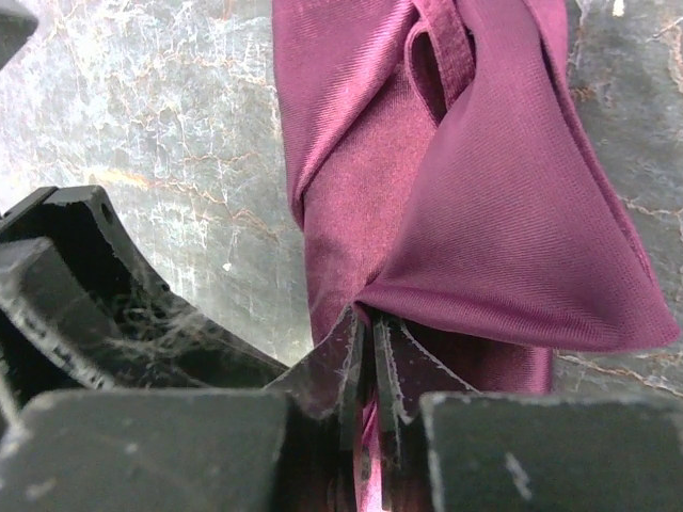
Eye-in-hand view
what depth is the spot at pixel (336, 250) at
Report lengths in millimetres. No need to be exact. Answer: 153
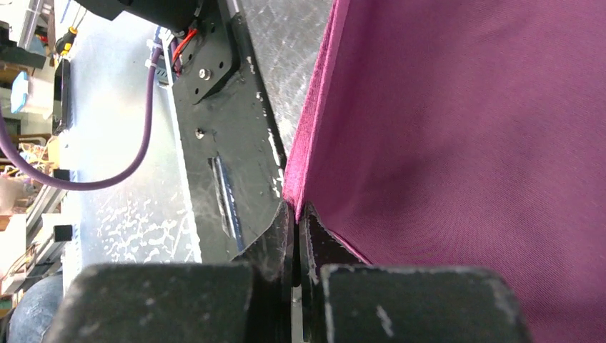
what depth is the spot at pixel (437, 83) at
Report lengths in millimetres. No need to be exact. Answer: 143
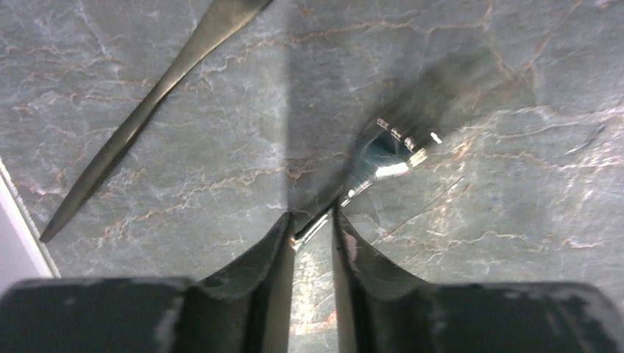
what depth is the spot at pixel (424, 84) at
Report lengths in millimetres. No need to be exact. Answer: 115
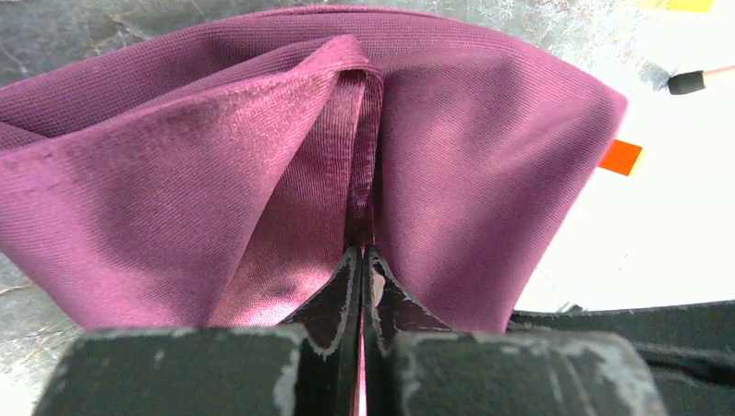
what depth is the spot at pixel (196, 310) at
Report lengths in millimetres. No need to be exact. Answer: 101
